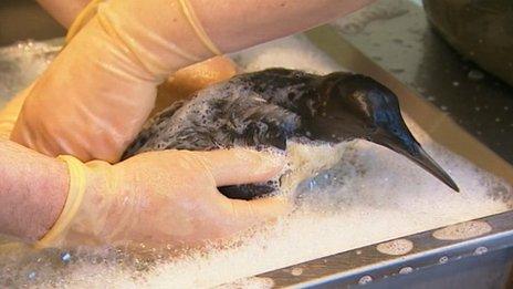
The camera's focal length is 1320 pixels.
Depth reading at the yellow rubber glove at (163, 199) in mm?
Seen from the camera, the yellow rubber glove at (163, 199) lies at a depth of 1056 millimetres.
